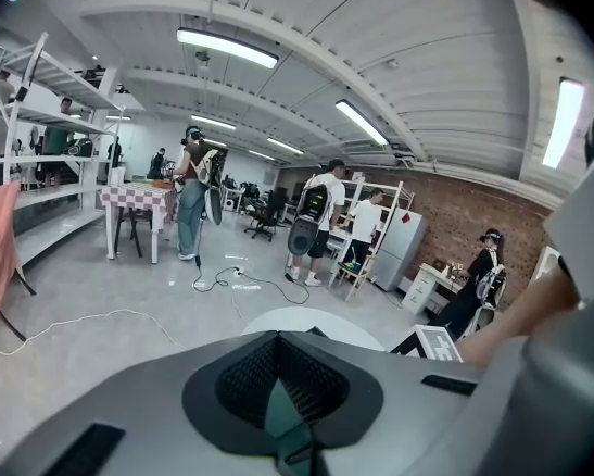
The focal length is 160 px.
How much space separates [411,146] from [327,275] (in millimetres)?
2801

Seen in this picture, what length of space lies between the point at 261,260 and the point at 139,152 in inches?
208.95

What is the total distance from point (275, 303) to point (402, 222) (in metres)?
2.54

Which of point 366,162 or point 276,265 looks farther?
point 366,162

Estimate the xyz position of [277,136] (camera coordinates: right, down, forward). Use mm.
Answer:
(-553, -3200, 4713)

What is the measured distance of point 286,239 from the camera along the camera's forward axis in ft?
12.77

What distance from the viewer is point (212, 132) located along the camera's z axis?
458.4 centimetres

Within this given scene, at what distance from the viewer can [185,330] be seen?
857 millimetres

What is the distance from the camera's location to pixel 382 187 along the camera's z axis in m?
3.06

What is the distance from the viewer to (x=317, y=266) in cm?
209.9

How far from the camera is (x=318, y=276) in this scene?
2.46 metres

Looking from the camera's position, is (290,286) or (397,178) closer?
(290,286)

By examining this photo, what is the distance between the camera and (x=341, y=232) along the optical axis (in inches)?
96.48

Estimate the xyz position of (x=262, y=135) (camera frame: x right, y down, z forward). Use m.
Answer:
(-0.993, -3.152, 4.518)

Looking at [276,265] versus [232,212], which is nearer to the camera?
[276,265]

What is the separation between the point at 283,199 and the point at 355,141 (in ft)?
7.26

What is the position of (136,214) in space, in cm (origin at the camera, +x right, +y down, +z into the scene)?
(-172.2, -29.0, 129.5)

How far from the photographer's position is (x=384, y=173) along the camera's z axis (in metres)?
3.65

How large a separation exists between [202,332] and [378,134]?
3359 mm

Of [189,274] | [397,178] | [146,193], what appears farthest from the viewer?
[397,178]

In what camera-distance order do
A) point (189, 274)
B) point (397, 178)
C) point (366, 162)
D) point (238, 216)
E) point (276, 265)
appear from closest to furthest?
point (189, 274) < point (276, 265) < point (397, 178) < point (366, 162) < point (238, 216)

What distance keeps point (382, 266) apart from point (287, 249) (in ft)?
6.04

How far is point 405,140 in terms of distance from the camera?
245.1 centimetres
